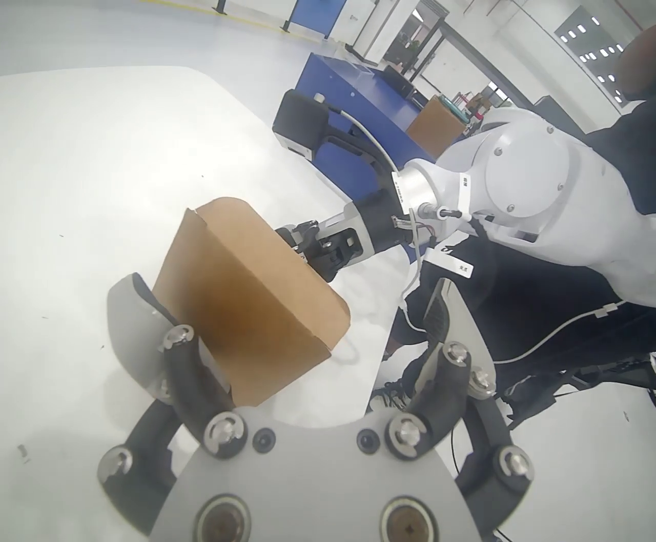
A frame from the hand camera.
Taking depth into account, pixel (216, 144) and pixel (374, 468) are 45 centimeters apart.
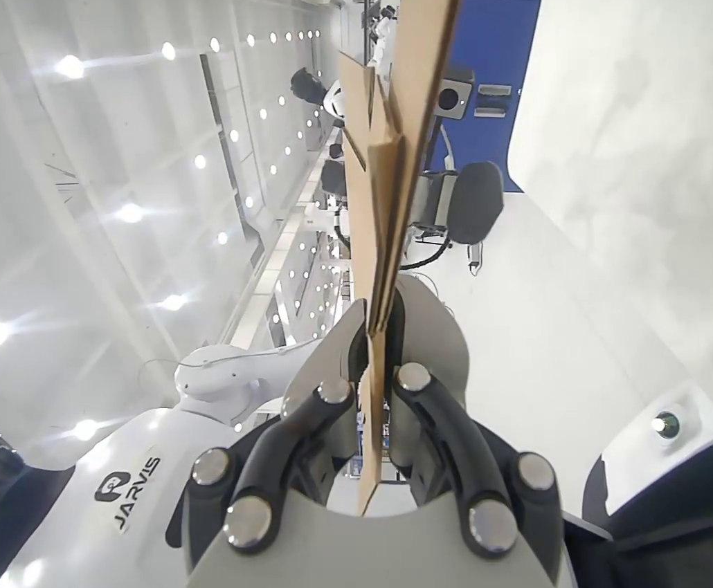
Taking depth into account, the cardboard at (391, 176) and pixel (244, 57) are 742 centimeters apart.
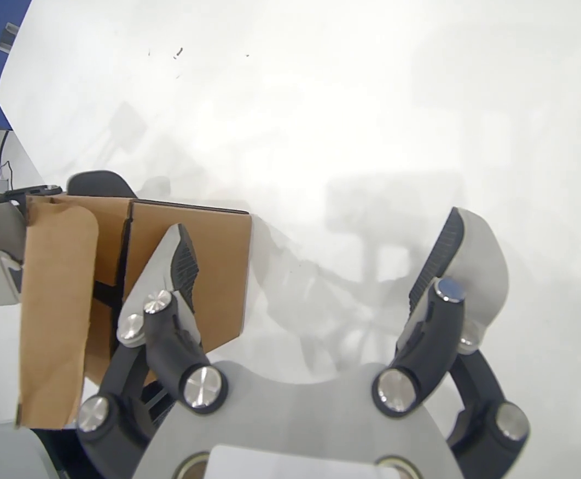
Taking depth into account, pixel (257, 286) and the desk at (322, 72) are 14 centimeters apart.
